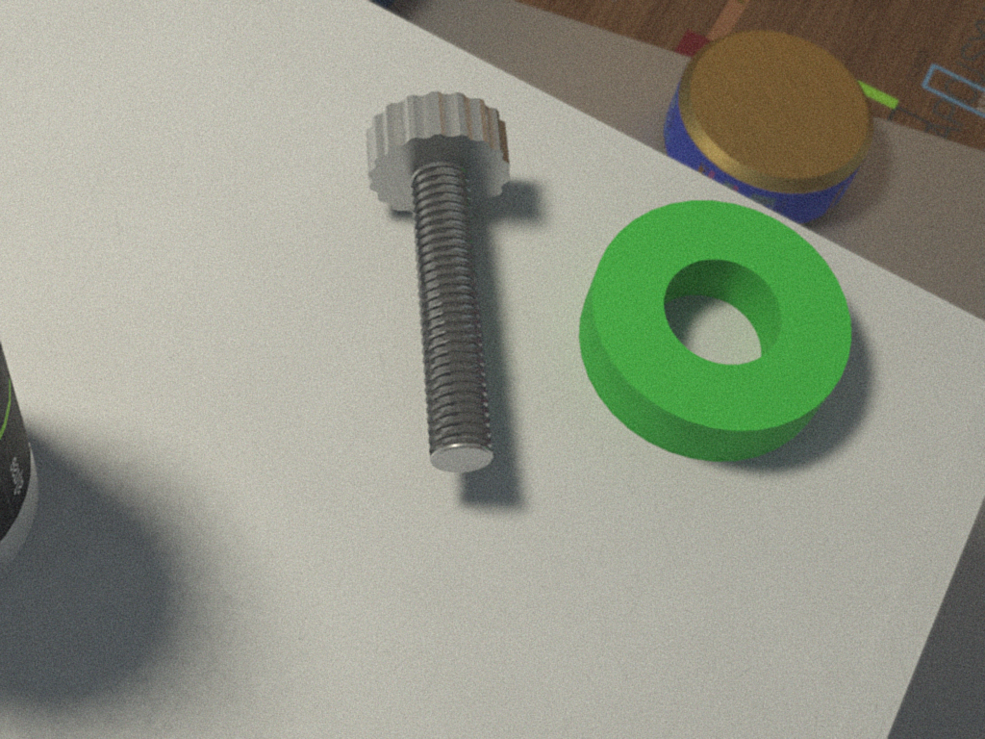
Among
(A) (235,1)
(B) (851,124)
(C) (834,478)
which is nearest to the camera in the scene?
(C) (834,478)

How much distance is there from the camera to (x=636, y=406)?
0.397 meters

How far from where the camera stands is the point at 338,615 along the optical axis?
373 millimetres

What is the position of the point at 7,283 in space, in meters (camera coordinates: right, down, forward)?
(-0.126, -0.022, 0.402)

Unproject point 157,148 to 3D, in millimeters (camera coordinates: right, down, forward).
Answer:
(-93, -61, 428)

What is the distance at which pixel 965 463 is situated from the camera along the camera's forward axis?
1.368 ft

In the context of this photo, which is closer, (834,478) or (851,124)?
(834,478)

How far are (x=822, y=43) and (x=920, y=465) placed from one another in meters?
0.351

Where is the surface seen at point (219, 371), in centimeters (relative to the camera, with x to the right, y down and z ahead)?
(-7.0, 0.1, 39.9)

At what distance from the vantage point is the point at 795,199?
638 millimetres

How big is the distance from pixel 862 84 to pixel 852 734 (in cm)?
40.6

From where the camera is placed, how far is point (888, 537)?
404 millimetres

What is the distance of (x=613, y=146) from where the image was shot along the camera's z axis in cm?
45.1

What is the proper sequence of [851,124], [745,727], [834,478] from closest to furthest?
1. [745,727]
2. [834,478]
3. [851,124]

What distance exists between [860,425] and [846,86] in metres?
0.281

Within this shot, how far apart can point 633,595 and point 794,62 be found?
0.346 meters

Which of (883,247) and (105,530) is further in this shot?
(883,247)

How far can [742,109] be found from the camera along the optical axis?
25.38 inches

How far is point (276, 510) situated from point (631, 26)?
1.287ft

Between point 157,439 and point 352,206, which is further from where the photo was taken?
point 352,206

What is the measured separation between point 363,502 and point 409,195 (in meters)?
0.088

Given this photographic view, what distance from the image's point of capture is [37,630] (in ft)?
1.183

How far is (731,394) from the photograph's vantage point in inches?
15.55
